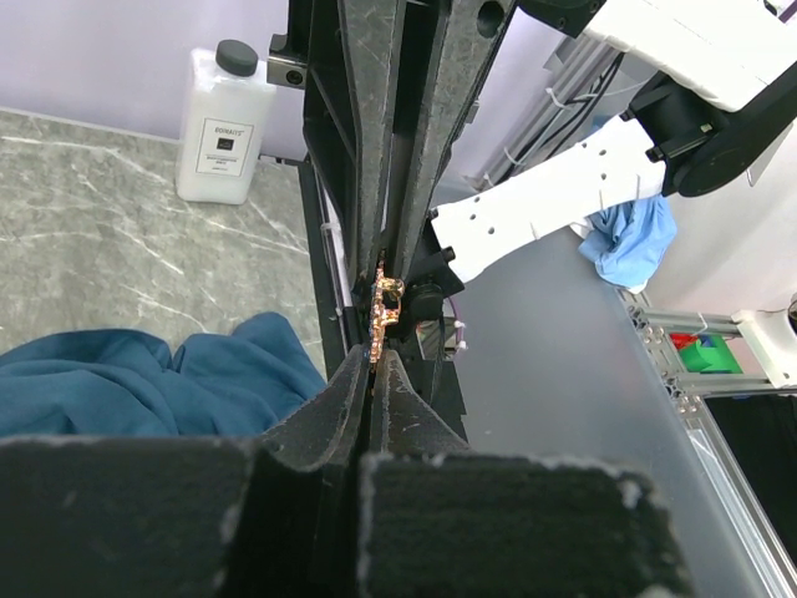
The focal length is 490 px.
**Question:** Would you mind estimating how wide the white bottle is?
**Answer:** 74 mm

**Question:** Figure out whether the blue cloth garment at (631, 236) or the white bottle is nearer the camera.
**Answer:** the white bottle

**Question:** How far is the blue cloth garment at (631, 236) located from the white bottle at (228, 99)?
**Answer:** 629 mm

